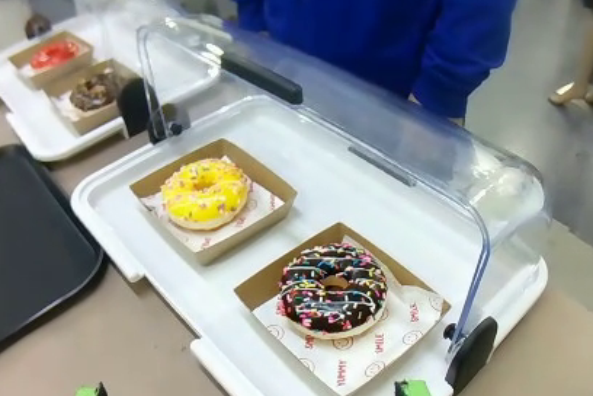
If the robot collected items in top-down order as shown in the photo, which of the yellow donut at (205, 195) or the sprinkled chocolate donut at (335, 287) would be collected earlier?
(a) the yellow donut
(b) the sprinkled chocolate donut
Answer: a
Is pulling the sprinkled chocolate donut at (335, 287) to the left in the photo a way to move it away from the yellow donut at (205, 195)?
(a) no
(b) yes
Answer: a
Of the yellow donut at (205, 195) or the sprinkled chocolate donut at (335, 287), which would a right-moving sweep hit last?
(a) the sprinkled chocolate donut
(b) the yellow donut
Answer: a
